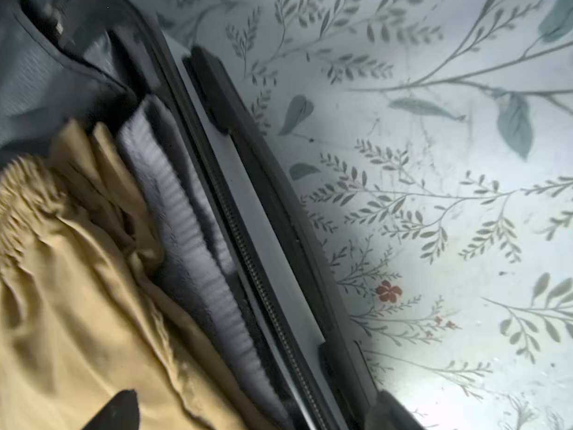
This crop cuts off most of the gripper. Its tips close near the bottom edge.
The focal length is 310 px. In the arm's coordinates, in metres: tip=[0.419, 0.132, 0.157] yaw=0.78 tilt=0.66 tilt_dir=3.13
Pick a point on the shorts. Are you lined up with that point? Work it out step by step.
Shorts: at (75, 306)
Spot straight below the gripper: (307, 348)
Error right in the picture ≈ -0.122 m
Error up in the picture ≈ 0.011 m
Picture right, in the arm's axes = (cos(yaw), sin(yaw)) = (cos(0.78), sin(0.78)) = (0.711, 0.703)
Picture up, in the arm's axes = (-sin(yaw), cos(yaw)) = (-0.703, 0.711)
Move = error right × picture right + error up × picture up = -0.122 × (0.711, 0.703) + 0.011 × (-0.703, 0.711) = (-0.094, -0.078) m
Goal = tip + move = (0.419, 0.132) + (-0.094, -0.078) = (0.325, 0.054) m
Distance to move = √((-0.094)² + (-0.078)²) = 0.122 m
Lined up (within 0.02 m)? 0.122 ≥ 0.02, so no
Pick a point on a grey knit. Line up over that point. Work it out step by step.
Grey knit: at (191, 248)
Spot straight below the gripper: (307, 348)
Error right in the picture ≈ -0.077 m
Error up in the picture ≈ 0.038 m
Picture right, in the arm's axes = (cos(yaw), sin(yaw)) = (cos(0.78), sin(0.78)) = (0.711, 0.703)
Picture up, in the arm's axes = (-sin(yaw), cos(yaw)) = (-0.703, 0.711)
Move = error right × picture right + error up × picture up = -0.077 × (0.711, 0.703) + 0.038 × (-0.703, 0.711) = (-0.081, -0.027) m
Goal = tip + move = (0.419, 0.132) + (-0.081, -0.027) = (0.338, 0.105) m
Distance to move = √((-0.081)² + (-0.027)²) = 0.085 m
Lined up to begin with (within 0.02 m)? 0.085 ≥ 0.02, so no
